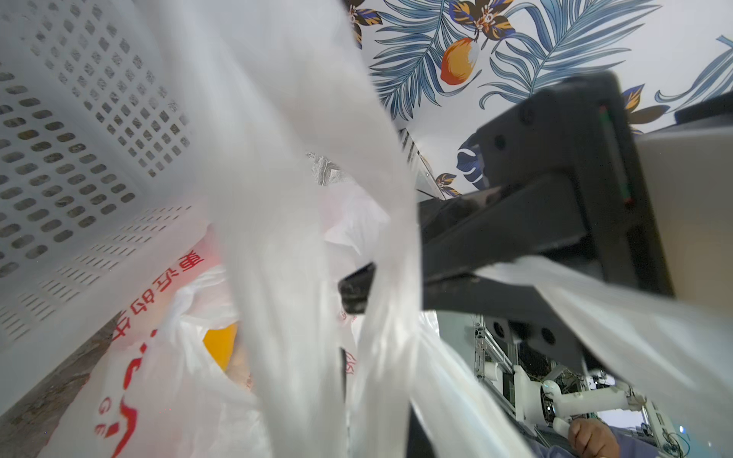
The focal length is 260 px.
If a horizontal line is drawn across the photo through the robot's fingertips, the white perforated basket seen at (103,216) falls above it.
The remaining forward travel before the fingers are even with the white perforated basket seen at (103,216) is 13 centimetres.
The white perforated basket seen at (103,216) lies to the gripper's left.
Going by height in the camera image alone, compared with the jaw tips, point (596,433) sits lower.
